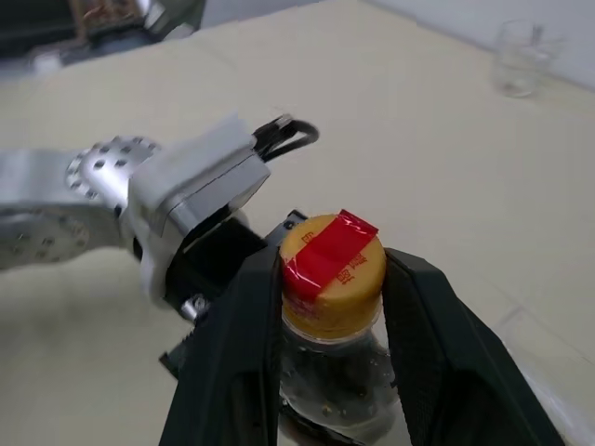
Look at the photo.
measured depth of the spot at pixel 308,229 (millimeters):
98
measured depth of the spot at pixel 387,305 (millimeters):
92
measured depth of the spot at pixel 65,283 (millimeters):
329
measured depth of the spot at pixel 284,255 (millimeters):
91
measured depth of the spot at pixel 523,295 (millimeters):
314
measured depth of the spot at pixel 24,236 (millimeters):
207
